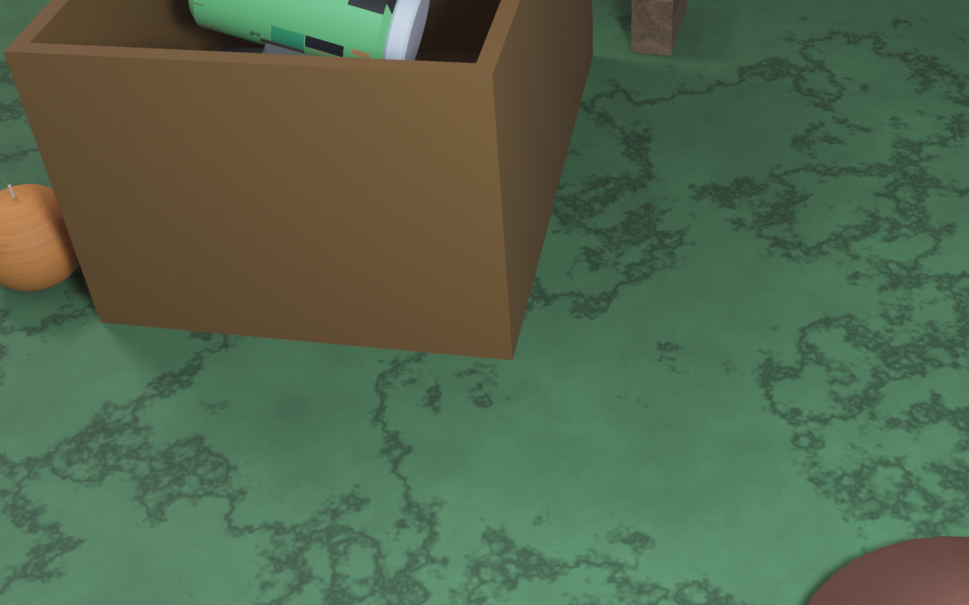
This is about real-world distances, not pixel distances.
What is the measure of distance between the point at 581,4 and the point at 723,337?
0.34 meters

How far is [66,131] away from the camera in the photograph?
0.79 meters

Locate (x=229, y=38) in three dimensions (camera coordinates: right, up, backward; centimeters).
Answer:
(-21.3, 22.1, -105.4)

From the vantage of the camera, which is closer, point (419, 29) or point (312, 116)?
point (312, 116)

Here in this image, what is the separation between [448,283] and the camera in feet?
2.65

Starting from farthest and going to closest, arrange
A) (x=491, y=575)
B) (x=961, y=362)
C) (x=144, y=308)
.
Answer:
(x=144, y=308)
(x=961, y=362)
(x=491, y=575)

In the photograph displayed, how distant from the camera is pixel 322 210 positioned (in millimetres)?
790

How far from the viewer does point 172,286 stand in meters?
0.86

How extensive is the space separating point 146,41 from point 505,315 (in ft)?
1.11

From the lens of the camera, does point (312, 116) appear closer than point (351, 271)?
Yes

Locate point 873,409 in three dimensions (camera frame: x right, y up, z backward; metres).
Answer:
(0.244, -0.067, -0.789)

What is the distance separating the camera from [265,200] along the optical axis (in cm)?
79.3

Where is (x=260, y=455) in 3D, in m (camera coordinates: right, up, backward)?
(-0.141, -0.097, -0.794)

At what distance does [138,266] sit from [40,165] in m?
0.26

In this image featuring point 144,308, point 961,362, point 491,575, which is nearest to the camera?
point 491,575

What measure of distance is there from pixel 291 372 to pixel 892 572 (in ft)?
1.31

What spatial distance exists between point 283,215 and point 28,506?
0.781ft

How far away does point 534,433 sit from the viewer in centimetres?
79.2

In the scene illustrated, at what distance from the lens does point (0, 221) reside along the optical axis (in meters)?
0.88

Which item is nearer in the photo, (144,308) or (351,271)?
(351,271)

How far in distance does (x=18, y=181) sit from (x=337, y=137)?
0.42 m

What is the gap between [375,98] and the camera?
0.72 meters

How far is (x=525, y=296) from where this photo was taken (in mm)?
872
